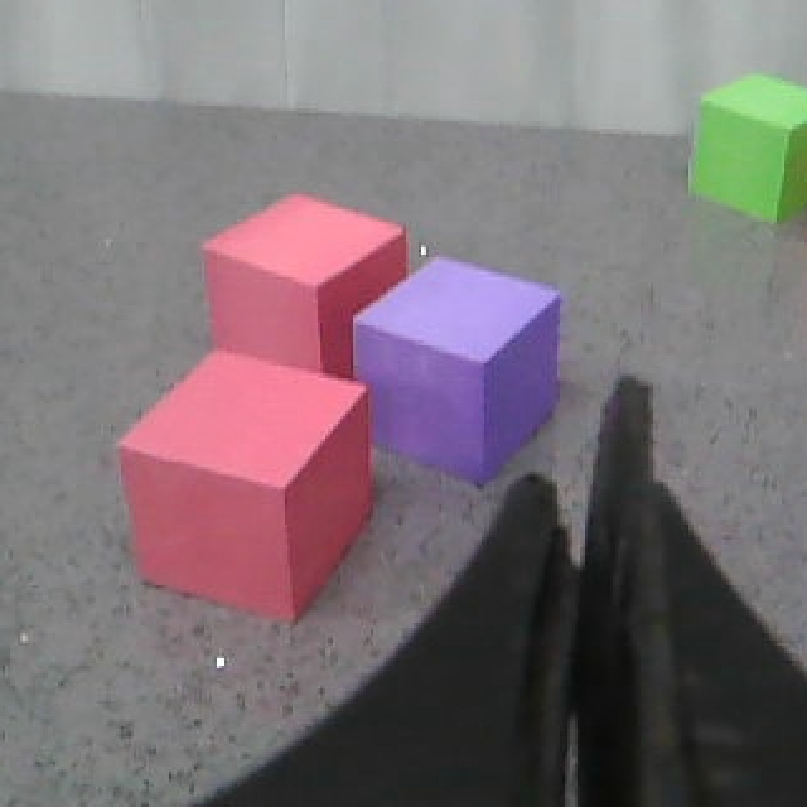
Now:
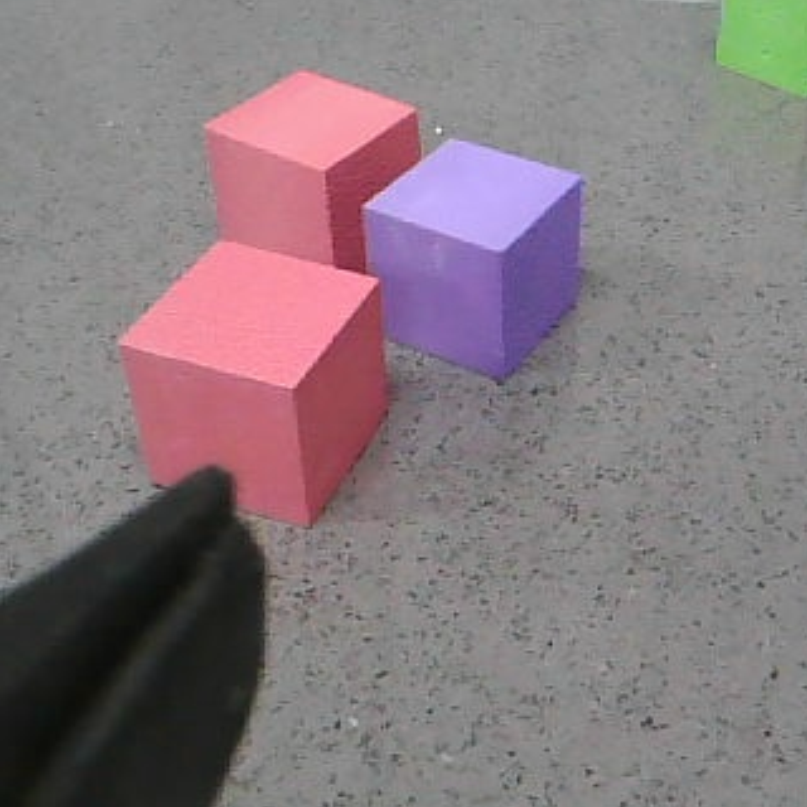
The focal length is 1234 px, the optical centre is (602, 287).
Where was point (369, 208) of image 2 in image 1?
[358, 321]
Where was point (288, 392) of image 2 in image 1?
[279, 492]
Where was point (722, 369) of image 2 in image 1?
[693, 475]
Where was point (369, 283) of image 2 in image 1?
[357, 391]
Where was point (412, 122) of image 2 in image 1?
[400, 242]
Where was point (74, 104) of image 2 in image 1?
[74, 224]
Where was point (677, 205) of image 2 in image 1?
[651, 322]
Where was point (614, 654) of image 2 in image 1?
hidden
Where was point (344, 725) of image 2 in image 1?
out of view
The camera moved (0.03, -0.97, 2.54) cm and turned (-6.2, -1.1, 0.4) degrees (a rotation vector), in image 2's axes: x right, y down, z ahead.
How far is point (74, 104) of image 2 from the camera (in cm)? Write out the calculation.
In image 1: (74, 224)
Lens distortion: small
With the camera's turn undone = (74, 224) rotated by (6.2, 1.1, -0.4) degrees = (95, 94)
Disparity in x = 95 - 74 = 21 px
Pixels from centre = 95 - 602 = -507 px
Depth = (focal length * move right - pixels from centre * move ahead) / disparity = (1234 * 0.03 - (-507) * 2.54) / 21 = (37.02 - (-1287.78)) / 21 = 1324.8 / 21 = 63.1 cm
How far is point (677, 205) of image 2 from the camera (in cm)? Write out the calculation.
In image 1: (651, 322)
Lens distortion: small
With the camera's turn undone = (651, 322) rotated by (6.2, 1.1, -0.4) degrees = (675, 188)
Disparity in y = 188 - 205 = -17 px
Pixels from centre = 188 - 287 = -99 px
Depth = (focal length * move down - pixels from centre * move ahead) / disparity = (1234 * (-0.97) - (-99) * 2.54) / (-17) = (-1196.98 - (-251.46)) / (-17) = -945.52 / (-17) = 55.6 cm
